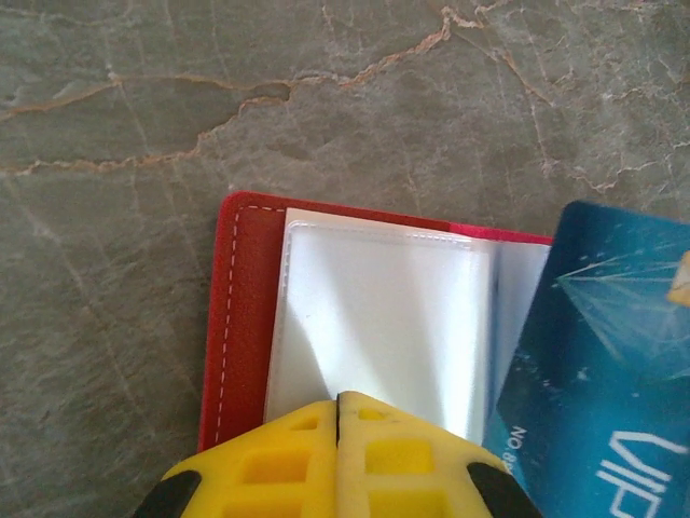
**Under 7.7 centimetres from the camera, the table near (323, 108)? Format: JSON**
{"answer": false}

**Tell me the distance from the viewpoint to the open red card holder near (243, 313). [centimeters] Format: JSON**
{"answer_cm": 9.1}

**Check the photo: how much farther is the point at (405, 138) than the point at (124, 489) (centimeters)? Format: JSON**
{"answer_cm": 2.8}

